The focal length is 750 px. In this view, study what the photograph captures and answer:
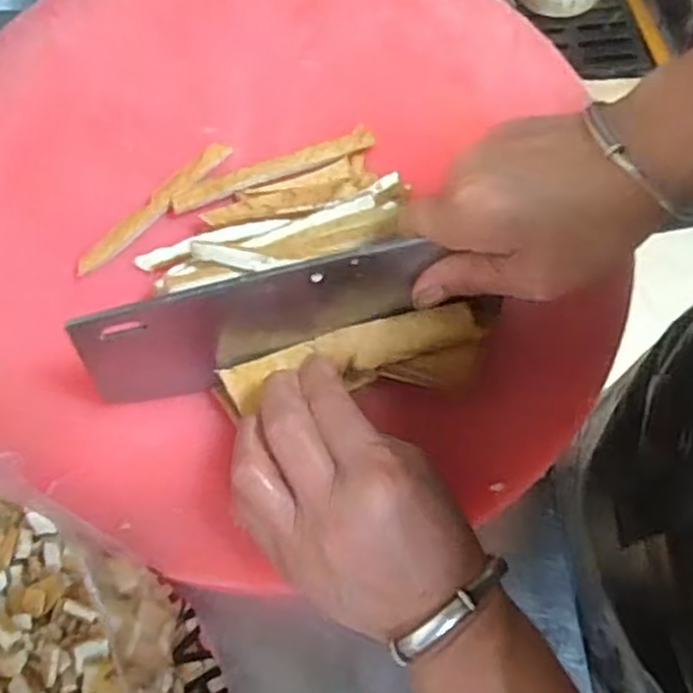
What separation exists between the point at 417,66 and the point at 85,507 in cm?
32.1

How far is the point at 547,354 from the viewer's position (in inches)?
14.87

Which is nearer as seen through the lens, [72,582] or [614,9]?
[72,582]

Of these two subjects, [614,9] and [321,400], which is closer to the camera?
[321,400]

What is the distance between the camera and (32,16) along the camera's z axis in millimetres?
441

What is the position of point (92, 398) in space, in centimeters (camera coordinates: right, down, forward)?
(-12.6, 2.6, 37.0)

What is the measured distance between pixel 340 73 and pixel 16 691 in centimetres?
36.7

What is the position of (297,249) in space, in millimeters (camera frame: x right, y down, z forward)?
(-25, -49, 372)

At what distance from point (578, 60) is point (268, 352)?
5.001ft

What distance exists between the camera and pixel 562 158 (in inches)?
11.94

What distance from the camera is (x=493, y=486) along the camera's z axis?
0.37 m

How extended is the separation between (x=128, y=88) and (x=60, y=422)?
0.20 metres

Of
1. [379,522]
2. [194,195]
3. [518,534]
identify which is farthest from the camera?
[518,534]

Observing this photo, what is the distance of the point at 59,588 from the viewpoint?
32.9cm

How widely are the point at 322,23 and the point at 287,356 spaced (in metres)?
0.23

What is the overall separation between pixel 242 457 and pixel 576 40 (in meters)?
1.62

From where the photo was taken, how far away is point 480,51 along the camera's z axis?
1.533 feet

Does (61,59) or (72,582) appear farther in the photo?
(61,59)

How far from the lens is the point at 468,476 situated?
37.3 cm

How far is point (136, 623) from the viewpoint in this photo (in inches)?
13.05

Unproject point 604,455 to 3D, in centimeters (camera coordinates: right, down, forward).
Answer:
(21.3, 9.0, 64.0)

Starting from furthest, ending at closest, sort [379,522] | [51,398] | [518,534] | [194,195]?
[518,534] → [194,195] → [51,398] → [379,522]

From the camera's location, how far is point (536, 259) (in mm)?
310
